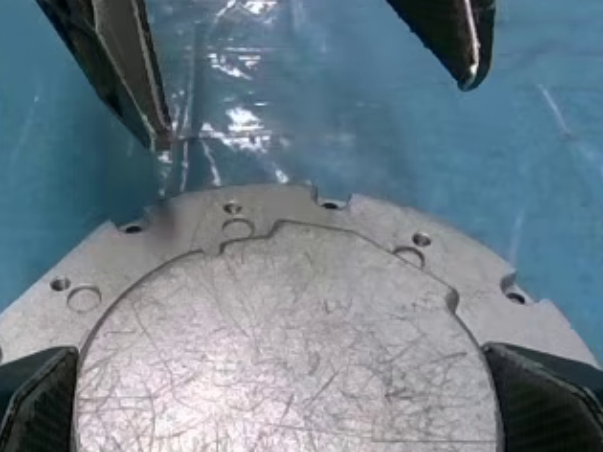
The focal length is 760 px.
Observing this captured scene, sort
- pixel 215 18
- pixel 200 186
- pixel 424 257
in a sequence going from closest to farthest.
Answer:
pixel 424 257, pixel 200 186, pixel 215 18

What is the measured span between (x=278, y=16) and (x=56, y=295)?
0.591 feet

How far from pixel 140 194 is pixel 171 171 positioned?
12 mm

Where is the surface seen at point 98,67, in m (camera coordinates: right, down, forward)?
(-0.030, -0.023, 0.112)

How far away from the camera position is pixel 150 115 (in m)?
0.11

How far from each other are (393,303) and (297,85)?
141 millimetres

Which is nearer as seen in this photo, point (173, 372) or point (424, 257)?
point (173, 372)

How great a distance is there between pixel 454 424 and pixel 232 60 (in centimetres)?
17.5

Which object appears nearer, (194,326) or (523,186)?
(194,326)

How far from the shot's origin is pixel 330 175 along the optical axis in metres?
0.21

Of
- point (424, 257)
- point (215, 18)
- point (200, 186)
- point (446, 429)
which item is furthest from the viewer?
point (215, 18)

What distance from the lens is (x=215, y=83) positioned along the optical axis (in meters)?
0.24

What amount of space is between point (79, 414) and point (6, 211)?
0.11 meters

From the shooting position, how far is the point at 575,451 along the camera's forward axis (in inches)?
3.20

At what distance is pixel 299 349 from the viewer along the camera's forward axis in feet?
0.33

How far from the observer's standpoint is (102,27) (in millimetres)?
109

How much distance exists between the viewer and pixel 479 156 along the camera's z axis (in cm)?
21.9

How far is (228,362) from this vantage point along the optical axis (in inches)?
3.86

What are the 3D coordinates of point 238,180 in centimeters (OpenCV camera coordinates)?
(-1.7, -1.2, 20.5)

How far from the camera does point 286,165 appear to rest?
211 millimetres

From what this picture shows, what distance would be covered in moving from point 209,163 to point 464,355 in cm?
12.0

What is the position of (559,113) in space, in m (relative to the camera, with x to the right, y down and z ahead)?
(0.074, -0.032, 0.237)

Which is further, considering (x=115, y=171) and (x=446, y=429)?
(x=115, y=171)
